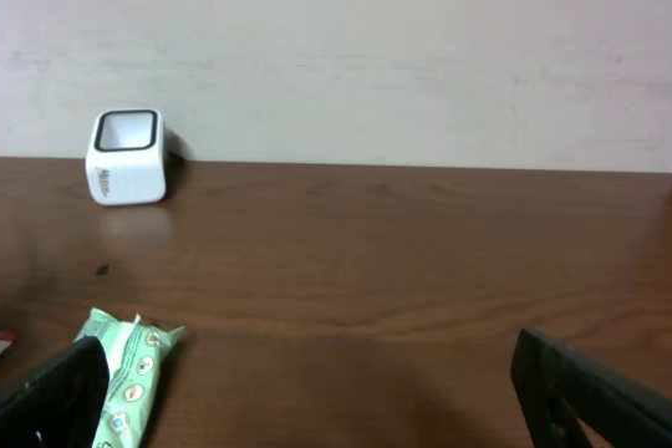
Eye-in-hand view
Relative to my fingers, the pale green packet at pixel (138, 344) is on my left.
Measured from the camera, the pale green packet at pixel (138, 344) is 26.3 cm away.
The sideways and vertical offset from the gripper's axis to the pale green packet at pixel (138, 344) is 10.8 cm to the left and 11.1 cm down.
